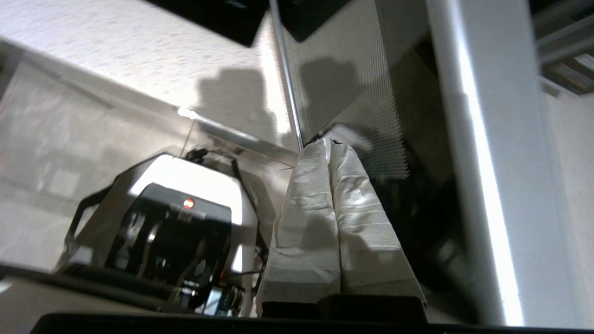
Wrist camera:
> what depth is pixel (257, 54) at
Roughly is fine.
The camera is 14 in from pixel (257, 54).
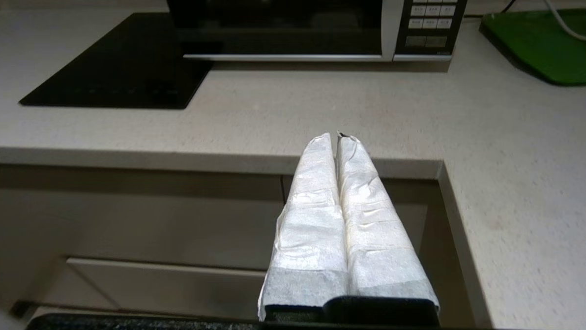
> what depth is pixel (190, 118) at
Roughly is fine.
The camera is 20 in from pixel (190, 118).
